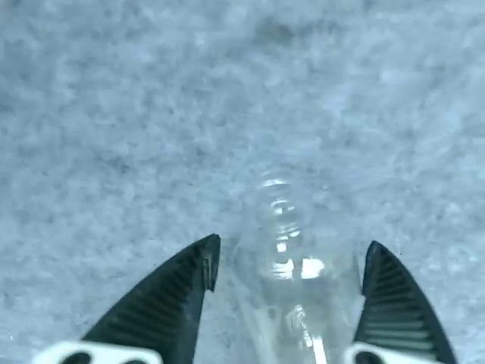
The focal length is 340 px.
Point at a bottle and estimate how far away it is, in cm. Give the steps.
Pixel: (297, 284)
Edge pixels: (233, 267), (358, 267)
Apparent size = 358 - 233 = 125 px
Physical size: about 5.0 cm
Distance from the camera = focal length * physical size / apparent size = 340 * 5.0 / 125 = 13.6 cm
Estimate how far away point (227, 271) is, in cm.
14.0
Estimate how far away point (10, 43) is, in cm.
10.6
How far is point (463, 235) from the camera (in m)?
0.129
